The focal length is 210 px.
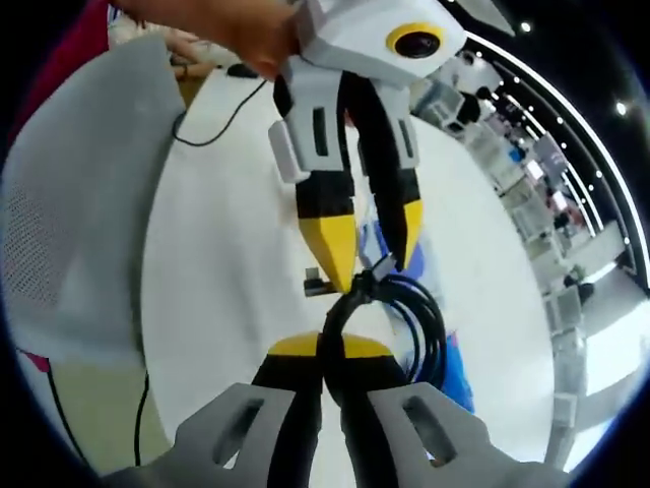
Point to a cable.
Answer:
(435,341)

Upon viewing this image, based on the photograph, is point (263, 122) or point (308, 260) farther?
point (263, 122)

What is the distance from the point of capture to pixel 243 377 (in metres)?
0.158

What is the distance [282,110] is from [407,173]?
8.5cm

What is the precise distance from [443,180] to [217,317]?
23.86 inches

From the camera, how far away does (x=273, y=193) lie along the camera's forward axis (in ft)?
0.913

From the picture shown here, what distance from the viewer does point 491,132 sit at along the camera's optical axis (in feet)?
7.408

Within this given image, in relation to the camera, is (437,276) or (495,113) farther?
(495,113)

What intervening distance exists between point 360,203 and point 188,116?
0.355 metres

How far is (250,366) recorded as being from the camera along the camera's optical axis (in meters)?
0.167

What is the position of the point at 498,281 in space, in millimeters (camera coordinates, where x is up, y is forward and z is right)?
(-105, 417, 427)

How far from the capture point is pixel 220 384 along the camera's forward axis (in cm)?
14.6

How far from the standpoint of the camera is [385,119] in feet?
0.385

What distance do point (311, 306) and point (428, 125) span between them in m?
0.948

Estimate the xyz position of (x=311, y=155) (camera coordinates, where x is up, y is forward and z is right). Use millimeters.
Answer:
(38, 92, -8)

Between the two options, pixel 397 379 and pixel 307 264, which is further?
pixel 307 264

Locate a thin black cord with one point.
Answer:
(222, 131)

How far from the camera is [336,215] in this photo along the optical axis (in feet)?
0.335

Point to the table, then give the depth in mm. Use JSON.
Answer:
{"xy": [223, 253], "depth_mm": 212}

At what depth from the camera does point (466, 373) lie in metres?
0.249
